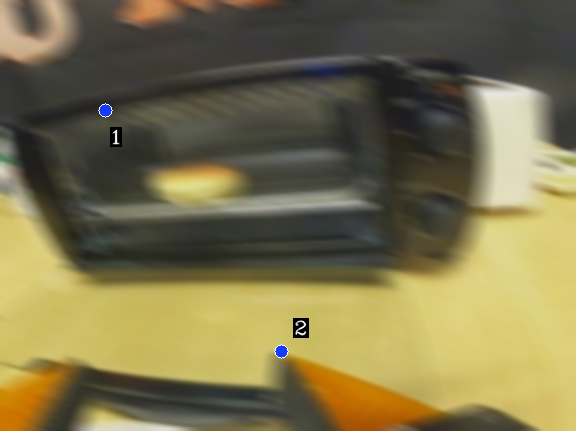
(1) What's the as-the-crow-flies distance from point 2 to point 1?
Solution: 0.228 m
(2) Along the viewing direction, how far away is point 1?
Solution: 0.255 m
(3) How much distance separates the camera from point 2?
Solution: 0.241 m
